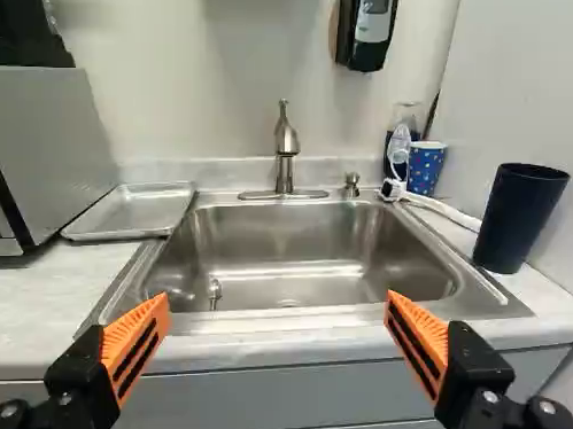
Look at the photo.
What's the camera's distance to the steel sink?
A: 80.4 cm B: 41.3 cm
A
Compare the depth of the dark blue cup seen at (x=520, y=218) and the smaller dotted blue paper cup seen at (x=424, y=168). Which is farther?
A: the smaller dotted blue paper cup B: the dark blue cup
A
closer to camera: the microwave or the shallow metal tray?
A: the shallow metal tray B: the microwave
B
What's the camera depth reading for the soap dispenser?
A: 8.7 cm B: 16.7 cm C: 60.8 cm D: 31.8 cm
C
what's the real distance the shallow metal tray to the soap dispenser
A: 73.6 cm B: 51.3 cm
A
